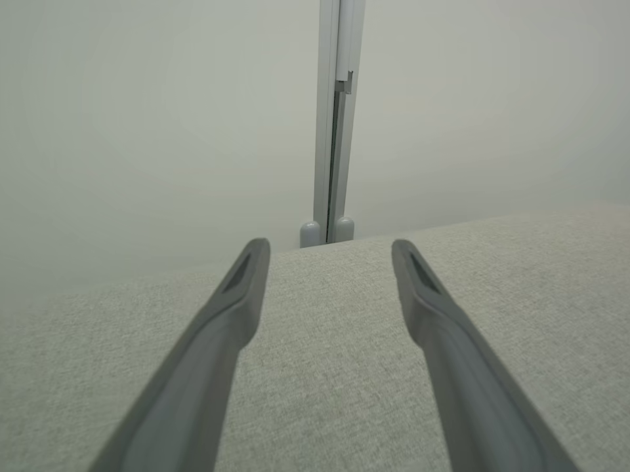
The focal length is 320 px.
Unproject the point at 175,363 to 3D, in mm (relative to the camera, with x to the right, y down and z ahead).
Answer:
(-27, 25, 66)

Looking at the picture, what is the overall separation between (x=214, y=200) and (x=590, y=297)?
0.493m

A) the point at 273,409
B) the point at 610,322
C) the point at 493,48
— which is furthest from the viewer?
the point at 493,48

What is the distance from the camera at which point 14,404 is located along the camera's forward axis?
0.572 ft

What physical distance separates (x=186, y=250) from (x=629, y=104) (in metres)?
1.093

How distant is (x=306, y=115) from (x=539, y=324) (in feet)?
1.400

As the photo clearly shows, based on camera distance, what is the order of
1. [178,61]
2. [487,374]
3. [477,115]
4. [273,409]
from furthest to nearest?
1. [477,115]
2. [178,61]
3. [273,409]
4. [487,374]

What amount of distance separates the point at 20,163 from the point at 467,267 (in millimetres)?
554

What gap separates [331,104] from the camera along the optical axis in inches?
20.31

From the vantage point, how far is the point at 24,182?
440 millimetres

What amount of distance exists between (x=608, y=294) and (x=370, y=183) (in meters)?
0.420

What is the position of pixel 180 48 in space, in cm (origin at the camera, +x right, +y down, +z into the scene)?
(-17.4, -24.4, 41.9)

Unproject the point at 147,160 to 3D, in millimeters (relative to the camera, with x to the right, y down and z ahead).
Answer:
(-238, -108, 473)

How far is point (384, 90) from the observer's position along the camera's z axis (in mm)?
525

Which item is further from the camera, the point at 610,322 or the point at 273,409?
the point at 610,322

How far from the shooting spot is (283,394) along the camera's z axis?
17.2cm

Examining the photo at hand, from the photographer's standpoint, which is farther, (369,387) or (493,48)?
(493,48)

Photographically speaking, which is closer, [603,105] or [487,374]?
[487,374]

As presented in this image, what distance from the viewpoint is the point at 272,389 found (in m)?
0.175

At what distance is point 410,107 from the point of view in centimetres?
55.4

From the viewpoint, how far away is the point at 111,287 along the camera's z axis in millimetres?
275

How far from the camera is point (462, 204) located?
0.708 m

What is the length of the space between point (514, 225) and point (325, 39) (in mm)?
371
